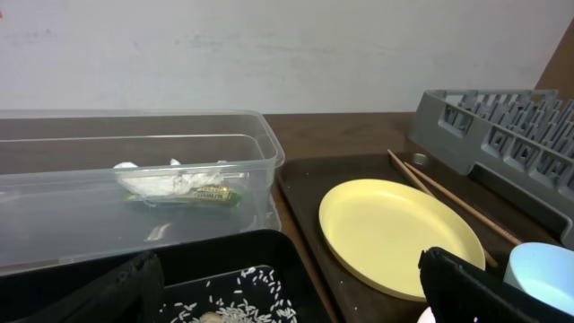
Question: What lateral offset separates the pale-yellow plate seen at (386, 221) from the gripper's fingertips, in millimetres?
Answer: Should be 123mm right.

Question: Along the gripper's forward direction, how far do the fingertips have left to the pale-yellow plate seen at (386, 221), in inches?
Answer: Looks like 9.0in.

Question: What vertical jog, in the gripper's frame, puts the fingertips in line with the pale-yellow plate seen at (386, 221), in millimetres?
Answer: Go 158mm down.

